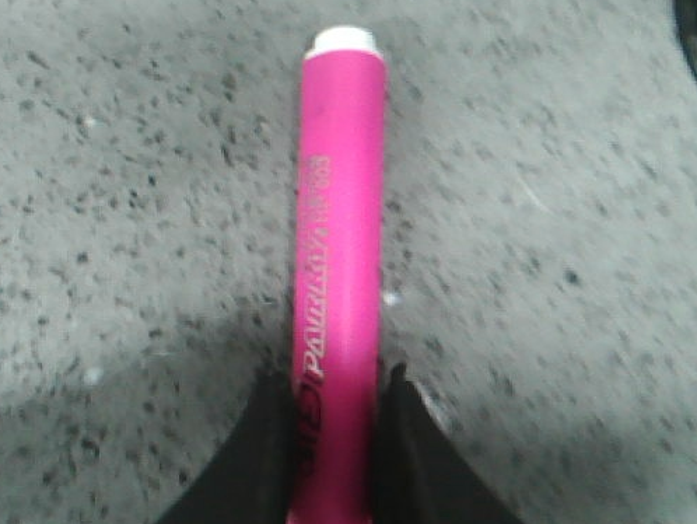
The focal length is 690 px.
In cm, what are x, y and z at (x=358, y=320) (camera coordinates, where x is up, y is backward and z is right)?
(-0.9, -10.7, 0.2)

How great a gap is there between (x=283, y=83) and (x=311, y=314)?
5.1 cm

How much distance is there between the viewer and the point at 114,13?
13.0cm

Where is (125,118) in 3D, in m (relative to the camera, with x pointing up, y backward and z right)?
(0.027, -0.130, -0.042)

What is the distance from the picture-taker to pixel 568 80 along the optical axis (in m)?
0.142

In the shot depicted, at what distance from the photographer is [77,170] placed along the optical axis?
0.128m

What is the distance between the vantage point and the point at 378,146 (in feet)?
0.365

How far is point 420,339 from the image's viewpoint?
13.6cm

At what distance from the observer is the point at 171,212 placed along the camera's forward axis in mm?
130

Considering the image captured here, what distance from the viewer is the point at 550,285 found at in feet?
0.457

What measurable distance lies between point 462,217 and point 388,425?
0.053m

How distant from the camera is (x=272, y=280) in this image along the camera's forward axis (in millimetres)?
132

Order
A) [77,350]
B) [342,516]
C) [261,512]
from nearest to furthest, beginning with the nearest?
[261,512] → [342,516] → [77,350]

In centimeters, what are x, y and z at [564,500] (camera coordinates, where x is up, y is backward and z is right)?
(-4.6, -13.8, 4.2)

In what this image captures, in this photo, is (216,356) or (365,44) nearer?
(365,44)

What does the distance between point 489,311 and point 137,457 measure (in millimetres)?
72

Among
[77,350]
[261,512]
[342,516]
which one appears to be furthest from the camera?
[77,350]

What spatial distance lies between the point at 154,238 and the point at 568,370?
85mm

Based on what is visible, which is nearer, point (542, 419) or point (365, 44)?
point (365, 44)

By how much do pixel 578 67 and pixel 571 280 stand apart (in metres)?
0.044

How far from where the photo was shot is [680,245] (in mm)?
143

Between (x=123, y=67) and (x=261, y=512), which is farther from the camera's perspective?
(x=123, y=67)

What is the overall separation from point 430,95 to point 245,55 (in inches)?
1.48
